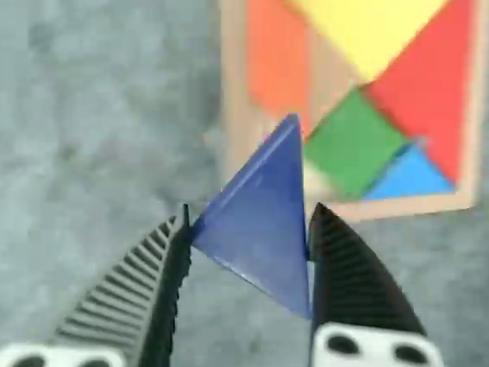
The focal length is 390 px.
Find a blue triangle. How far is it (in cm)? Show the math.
Position in the image: (411, 176)
Edges: (404, 149), (409, 195)
Apparent size = sqrt((409 - 404)^2 + (195 - 149)^2) = 46 px
Physical size: about 2.2 cm
Depth = focal length * physical size / apparent size = 390 * 2.2 / 46 = 18.7 cm
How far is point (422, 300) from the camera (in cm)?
20.5
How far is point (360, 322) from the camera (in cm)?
8.1
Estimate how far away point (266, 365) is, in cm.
19.8
